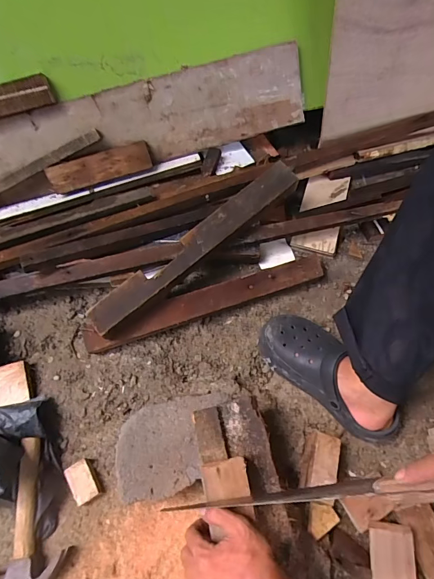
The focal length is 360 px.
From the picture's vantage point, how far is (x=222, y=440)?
0.50m

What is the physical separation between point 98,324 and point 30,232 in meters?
0.25

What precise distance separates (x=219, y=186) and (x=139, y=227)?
0.20 meters

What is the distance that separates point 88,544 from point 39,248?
525 mm

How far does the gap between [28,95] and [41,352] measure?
20.16 inches

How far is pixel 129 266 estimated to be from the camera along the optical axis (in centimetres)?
70.5

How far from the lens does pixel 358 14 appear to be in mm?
733

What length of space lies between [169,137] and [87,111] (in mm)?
179

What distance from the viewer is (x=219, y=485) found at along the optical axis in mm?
445

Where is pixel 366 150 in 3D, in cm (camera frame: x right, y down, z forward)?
(35.6, -32.9, 85.4)

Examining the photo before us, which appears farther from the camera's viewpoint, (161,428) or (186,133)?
(186,133)

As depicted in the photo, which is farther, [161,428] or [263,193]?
[263,193]

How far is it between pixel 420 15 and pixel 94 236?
863 millimetres

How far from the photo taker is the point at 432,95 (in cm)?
90.2

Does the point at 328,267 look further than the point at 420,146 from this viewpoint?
No

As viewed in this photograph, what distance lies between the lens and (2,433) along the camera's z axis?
23.90 inches

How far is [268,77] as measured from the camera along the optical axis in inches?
32.35

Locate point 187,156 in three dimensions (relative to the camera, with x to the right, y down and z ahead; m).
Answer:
(-0.068, -0.311, 0.854)

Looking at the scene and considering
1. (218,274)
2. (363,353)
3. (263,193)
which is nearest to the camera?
(363,353)

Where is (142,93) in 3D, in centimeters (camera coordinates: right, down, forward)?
(-16.1, -42.1, 78.6)

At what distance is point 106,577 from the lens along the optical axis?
533 millimetres

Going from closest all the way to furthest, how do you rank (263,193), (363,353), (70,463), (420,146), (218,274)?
(363,353), (70,463), (263,193), (218,274), (420,146)

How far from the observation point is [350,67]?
79.2 centimetres
